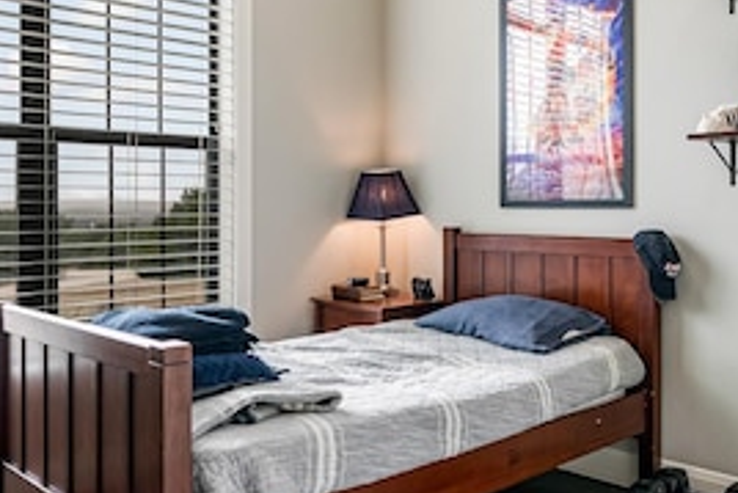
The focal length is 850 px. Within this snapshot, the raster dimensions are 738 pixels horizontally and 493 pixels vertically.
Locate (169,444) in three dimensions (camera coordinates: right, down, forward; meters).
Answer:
(-0.40, 0.40, 1.79)

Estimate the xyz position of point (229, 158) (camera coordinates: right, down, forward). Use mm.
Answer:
(-615, -402, 3813)

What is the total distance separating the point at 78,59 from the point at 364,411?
1938mm

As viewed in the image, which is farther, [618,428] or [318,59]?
[318,59]

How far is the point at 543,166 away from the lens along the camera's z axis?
3.58 metres

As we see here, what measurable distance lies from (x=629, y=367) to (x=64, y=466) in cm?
197

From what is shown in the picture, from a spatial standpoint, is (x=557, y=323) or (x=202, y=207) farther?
(x=202, y=207)

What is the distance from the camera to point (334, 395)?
2.26 meters

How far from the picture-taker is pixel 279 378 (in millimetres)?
2419

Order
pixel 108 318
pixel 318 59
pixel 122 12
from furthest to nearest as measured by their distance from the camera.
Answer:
pixel 318 59 > pixel 122 12 > pixel 108 318

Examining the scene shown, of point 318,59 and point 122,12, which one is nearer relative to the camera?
point 122,12

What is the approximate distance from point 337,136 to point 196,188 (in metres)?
0.77

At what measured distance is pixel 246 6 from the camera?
378cm

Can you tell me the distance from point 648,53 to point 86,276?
2.36m

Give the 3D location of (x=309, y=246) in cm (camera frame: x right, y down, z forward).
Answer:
(-28, -1, 409)

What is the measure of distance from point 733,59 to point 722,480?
1.52 meters

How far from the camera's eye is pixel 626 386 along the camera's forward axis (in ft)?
10.3

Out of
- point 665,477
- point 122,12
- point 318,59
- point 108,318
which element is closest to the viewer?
point 108,318

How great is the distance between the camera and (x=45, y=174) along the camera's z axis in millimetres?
3273

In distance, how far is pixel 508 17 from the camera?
3.69 meters

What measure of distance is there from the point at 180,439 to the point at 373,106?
278 centimetres

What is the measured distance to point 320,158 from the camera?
4.10 metres

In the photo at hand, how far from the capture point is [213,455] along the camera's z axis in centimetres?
193
